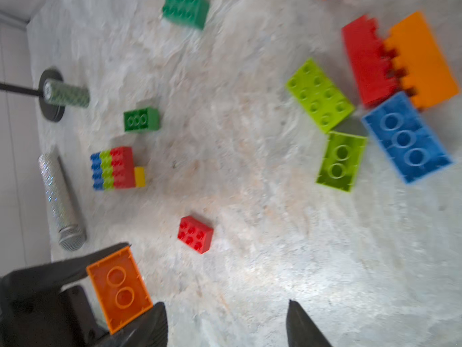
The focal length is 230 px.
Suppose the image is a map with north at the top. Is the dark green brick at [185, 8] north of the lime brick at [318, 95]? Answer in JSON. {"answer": "yes"}
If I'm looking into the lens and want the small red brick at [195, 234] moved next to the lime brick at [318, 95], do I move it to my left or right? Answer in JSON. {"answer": "left"}
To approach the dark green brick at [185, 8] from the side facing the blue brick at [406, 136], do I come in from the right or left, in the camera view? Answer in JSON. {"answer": "right"}
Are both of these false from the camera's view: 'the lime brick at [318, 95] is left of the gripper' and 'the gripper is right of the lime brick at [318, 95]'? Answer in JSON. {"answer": "yes"}
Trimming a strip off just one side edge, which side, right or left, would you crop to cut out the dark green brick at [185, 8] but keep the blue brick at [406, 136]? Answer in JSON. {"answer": "left"}
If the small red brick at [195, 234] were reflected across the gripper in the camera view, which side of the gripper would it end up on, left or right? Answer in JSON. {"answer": "right"}
